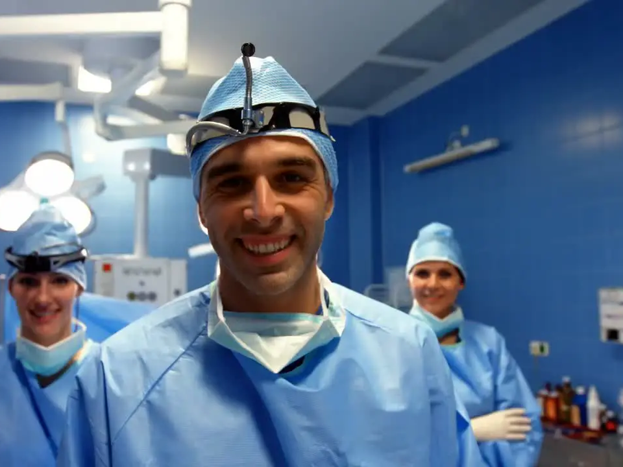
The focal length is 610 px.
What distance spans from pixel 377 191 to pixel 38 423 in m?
3.51

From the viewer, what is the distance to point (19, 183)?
7.52 ft

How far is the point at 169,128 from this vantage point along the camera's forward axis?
2.19m

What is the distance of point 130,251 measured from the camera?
4.42 meters

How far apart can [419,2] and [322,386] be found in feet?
8.67

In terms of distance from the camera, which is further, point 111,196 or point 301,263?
point 111,196

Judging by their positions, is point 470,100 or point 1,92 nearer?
point 1,92

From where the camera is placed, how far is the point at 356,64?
3.93 metres

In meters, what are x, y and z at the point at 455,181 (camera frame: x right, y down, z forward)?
(0.92, -0.34, 3.99)

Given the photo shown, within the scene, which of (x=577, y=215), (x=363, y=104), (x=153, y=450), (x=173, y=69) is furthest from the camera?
(x=363, y=104)

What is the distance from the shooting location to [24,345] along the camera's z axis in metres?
1.73

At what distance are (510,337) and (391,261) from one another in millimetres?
1316

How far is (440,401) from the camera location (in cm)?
105

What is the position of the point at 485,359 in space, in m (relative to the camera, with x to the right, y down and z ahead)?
(0.62, 0.45, 2.21)

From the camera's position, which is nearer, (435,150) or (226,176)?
(226,176)

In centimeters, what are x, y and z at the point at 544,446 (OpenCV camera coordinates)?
(103, 95, 280)

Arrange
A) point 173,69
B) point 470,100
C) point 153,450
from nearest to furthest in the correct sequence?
point 153,450 < point 173,69 < point 470,100

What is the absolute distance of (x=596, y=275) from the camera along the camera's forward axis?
298 cm

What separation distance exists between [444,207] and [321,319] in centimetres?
320

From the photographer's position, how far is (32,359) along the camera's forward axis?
172cm

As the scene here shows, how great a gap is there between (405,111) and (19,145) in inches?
111

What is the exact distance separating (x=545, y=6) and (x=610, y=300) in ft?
5.00

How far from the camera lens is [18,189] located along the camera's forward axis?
89.5 inches
